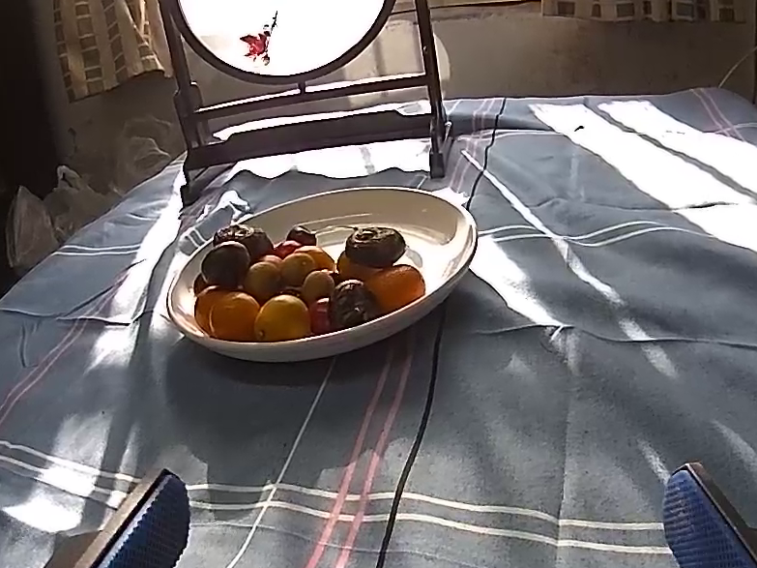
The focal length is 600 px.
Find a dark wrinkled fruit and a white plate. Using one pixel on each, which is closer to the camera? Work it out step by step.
Dark wrinkled fruit: at (373, 246), depth ≈ 42.0 cm
White plate: at (437, 228), depth ≈ 52.2 cm
Depths: 42.0 < 52.2
Closer: dark wrinkled fruit
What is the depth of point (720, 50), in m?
1.159
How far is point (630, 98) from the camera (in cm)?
87.1
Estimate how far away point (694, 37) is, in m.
1.154
